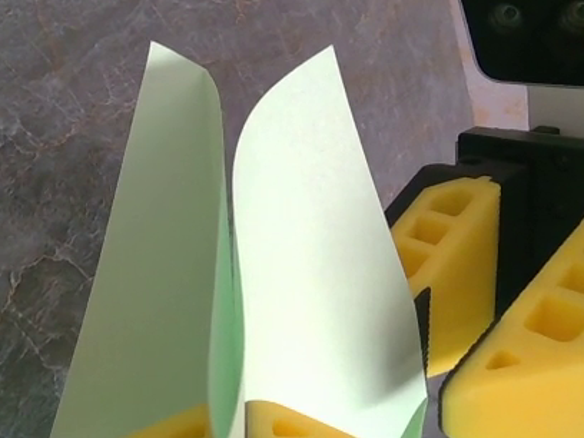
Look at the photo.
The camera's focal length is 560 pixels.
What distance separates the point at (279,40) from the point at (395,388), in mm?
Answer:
190
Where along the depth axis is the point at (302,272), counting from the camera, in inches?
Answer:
4.3
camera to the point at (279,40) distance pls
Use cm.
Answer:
27.5
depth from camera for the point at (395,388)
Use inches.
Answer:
5.4
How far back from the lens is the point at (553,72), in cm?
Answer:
15.6
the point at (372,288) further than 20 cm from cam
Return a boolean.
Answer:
False
